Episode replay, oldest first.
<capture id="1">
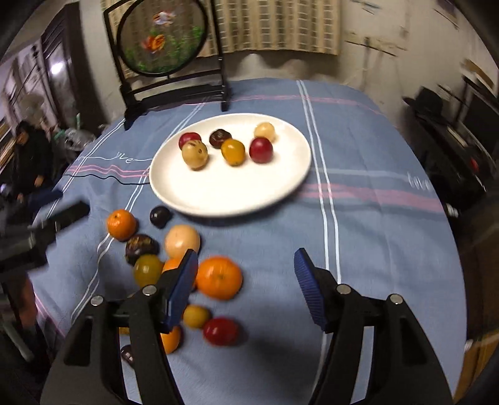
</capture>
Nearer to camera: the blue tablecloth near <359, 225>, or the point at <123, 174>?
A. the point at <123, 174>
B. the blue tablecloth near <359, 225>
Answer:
B. the blue tablecloth near <359, 225>
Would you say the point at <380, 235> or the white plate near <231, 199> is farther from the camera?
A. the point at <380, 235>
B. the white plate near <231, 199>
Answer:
B. the white plate near <231, 199>
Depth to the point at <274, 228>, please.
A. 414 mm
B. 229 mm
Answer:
B. 229 mm
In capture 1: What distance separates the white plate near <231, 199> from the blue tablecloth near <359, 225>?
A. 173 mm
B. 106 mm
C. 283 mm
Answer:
A. 173 mm
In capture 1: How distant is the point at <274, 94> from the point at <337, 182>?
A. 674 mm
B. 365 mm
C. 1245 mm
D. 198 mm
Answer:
B. 365 mm
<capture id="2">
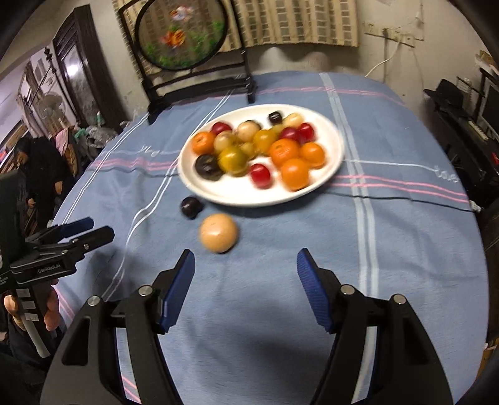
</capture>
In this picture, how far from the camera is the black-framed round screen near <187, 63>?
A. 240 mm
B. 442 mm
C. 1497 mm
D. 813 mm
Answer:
B. 442 mm
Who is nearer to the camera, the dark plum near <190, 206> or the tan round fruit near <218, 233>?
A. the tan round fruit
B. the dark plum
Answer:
A. the tan round fruit
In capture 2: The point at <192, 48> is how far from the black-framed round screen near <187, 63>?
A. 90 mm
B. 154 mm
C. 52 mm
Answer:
C. 52 mm
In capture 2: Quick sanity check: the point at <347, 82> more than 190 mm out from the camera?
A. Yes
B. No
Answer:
A. Yes
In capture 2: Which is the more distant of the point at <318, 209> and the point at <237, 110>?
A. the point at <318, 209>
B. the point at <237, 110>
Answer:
B. the point at <237, 110>
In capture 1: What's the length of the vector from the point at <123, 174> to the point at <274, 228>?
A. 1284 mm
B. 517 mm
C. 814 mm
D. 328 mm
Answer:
D. 328 mm
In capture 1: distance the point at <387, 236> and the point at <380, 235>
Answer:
12 mm
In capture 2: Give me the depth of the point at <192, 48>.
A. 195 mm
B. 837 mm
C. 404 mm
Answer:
C. 404 mm
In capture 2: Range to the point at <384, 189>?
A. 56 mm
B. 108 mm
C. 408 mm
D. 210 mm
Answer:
D. 210 mm
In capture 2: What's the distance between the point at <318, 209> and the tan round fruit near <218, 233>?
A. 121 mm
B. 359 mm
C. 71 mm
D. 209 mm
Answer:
A. 121 mm
